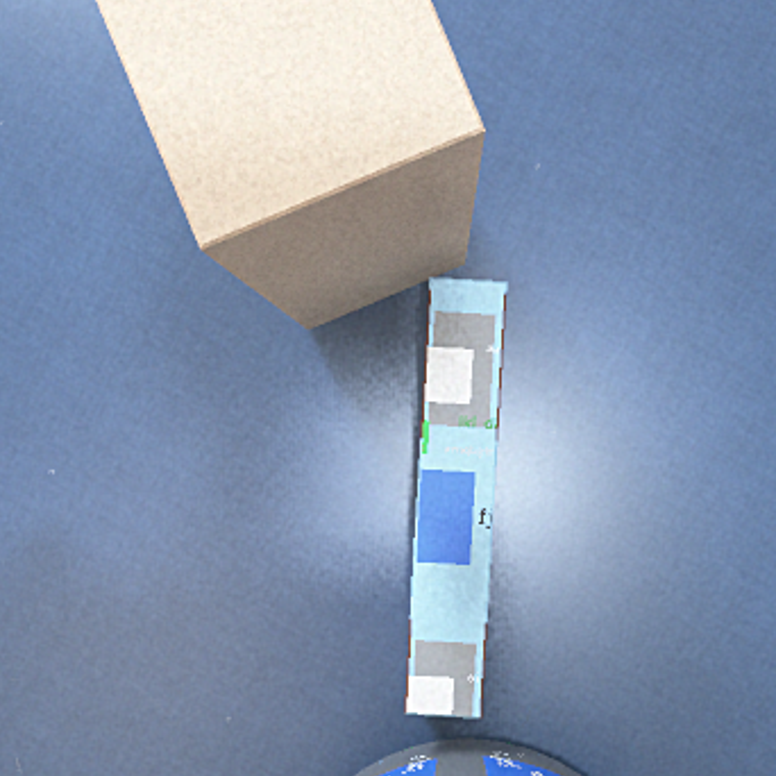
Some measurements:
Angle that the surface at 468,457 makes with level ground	0°
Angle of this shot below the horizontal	87°
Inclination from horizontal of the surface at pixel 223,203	0°
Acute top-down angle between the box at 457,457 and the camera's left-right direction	87°
